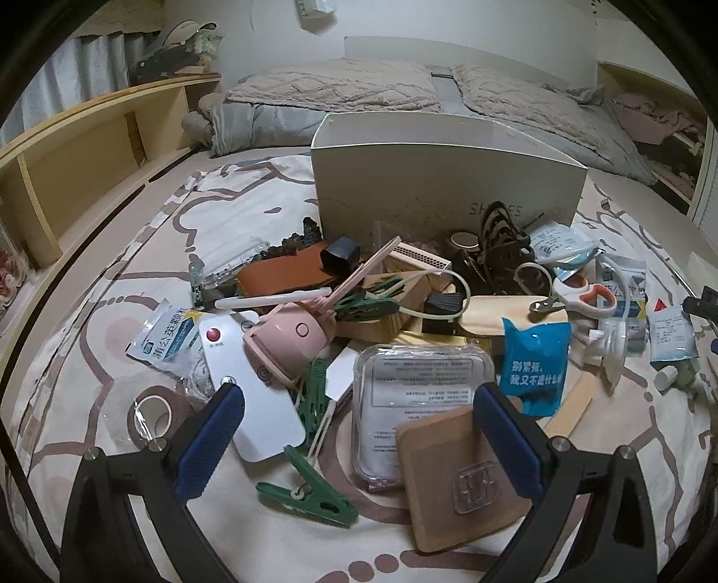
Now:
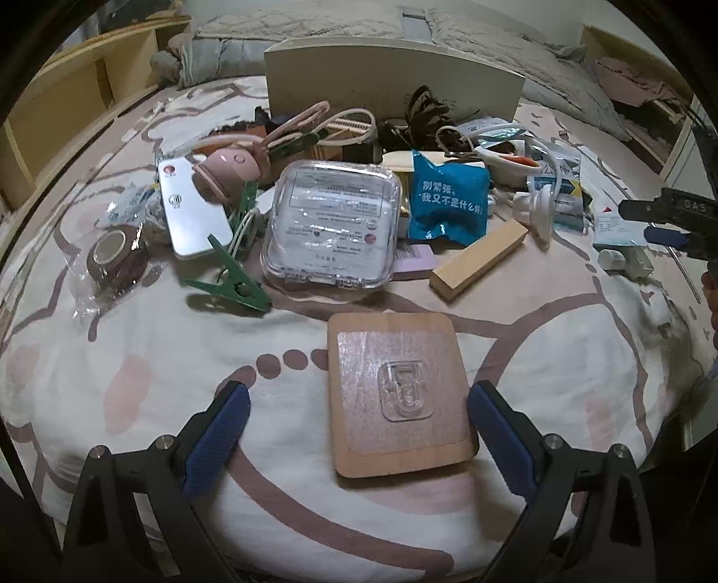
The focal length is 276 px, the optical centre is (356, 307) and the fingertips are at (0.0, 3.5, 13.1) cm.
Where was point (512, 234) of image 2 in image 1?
[586, 394]
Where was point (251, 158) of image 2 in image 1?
[315, 323]
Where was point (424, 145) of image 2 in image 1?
[499, 276]
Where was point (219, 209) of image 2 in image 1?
[285, 397]
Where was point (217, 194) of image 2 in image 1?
[280, 378]
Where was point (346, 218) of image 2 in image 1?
[437, 412]
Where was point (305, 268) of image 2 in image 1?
[394, 478]
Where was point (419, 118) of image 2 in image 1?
[497, 250]
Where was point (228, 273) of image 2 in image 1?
[310, 489]
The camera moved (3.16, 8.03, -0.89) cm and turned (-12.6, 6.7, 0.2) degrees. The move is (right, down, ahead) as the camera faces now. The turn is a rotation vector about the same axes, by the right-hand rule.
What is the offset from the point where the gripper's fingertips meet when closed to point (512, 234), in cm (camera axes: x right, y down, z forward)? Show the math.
In image 1: (586, 394)
Lens distortion: too large to triangulate
Depth by eye ≈ 17.2 cm
Right of the camera ≈ 11.3 cm
Down from the camera ≈ -5.3 cm
Offset = (right, down, depth) − fingertips = (11.3, -5.3, 17.2) − (0.0, 3.5, 13.1) = (11.3, -8.8, 4.1) cm
Between the fingers? no
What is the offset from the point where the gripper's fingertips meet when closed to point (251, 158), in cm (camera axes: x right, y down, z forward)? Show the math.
In image 1: (315, 323)
Lens distortion: too large to triangulate
Depth by eye ≈ 16.5 cm
Right of the camera ≈ -7.4 cm
Down from the camera ≈ -10.6 cm
Offset = (right, down, depth) − fingertips = (-7.4, -10.6, 16.5) − (0.0, 3.5, 13.1) = (-7.4, -14.1, 3.4) cm
Between the fingers? no
